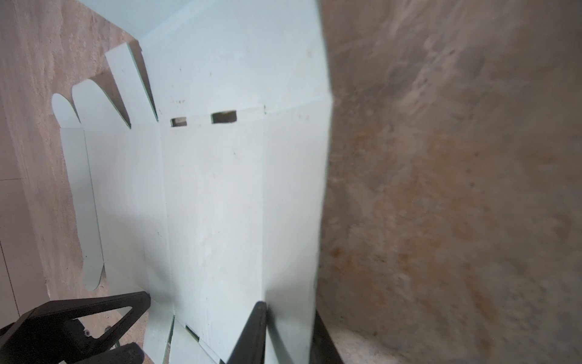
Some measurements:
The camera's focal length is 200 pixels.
**How far away does point x=213, y=249 sit from the point where this was shot in cm? Round it. Don't use digits.**
Twelve centimetres

**How much is the distance from point x=482, y=247 to point x=463, y=310 in cm? Round it. Don't use digits.**
Two centimetres

**Distance from camera to point x=61, y=166: does it exceed 20 centimetres? Answer yes or no.**
Yes

**Point x=423, y=318: more than 5.2 centimetres from the lens or not? Answer yes or no.**
Yes

**Looking at this photo, what's the depth of point x=482, y=247 in cm? Round it. Don't use digits.**
Seven centimetres

